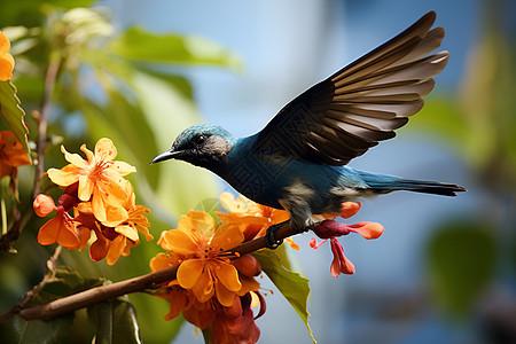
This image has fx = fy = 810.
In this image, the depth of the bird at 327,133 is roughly 29 centimetres.
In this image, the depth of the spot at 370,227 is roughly 28 centimetres.
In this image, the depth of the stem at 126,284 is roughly 27 centimetres.
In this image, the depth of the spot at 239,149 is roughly 31 centimetres.
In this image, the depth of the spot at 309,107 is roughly 29 centimetres.
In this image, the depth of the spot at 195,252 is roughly 29 centimetres.
